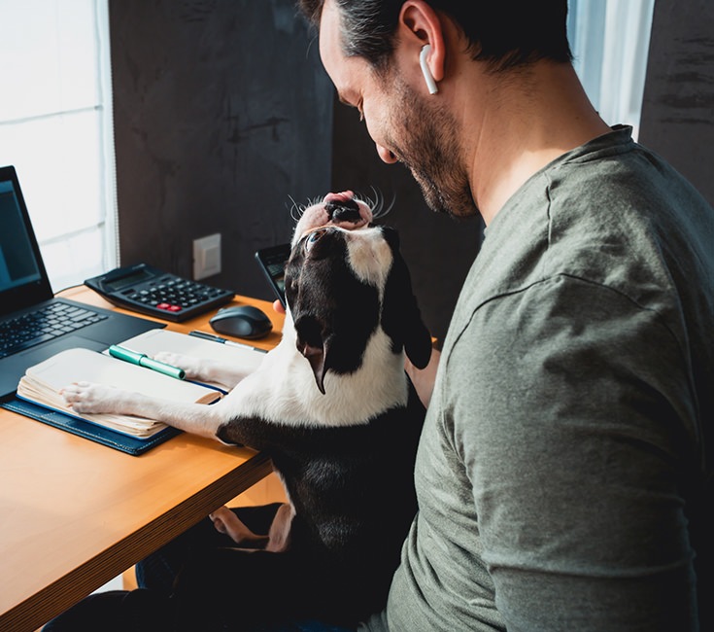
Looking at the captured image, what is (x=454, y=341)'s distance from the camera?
0.71 meters

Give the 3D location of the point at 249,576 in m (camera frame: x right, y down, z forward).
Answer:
(-0.15, 0.37, 1.12)

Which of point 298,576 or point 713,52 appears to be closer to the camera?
point 298,576

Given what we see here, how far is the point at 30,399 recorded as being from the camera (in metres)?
1.16

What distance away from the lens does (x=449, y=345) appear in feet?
2.38

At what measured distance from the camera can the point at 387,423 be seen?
111 centimetres

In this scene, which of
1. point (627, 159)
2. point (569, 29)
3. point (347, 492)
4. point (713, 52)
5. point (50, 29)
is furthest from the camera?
point (569, 29)

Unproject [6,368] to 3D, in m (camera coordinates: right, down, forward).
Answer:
(-0.56, 0.08, 1.25)

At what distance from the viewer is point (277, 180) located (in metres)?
2.26

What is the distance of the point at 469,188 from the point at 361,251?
22 cm

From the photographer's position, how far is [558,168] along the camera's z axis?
0.75 metres

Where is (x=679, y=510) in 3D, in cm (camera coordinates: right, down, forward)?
(25, 15, 61)

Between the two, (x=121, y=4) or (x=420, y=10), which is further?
(x=121, y=4)

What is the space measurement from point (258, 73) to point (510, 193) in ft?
4.65

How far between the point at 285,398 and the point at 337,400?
0.08 m

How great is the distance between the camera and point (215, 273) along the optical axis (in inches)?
83.4

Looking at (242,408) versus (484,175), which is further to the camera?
(242,408)

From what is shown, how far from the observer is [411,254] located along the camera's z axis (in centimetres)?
281

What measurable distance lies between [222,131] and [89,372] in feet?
3.21

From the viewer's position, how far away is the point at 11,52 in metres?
1.47

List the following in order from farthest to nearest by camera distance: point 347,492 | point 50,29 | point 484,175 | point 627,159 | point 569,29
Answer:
1. point 569,29
2. point 50,29
3. point 347,492
4. point 484,175
5. point 627,159

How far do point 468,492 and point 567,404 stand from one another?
19 cm

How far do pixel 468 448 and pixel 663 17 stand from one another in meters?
1.66
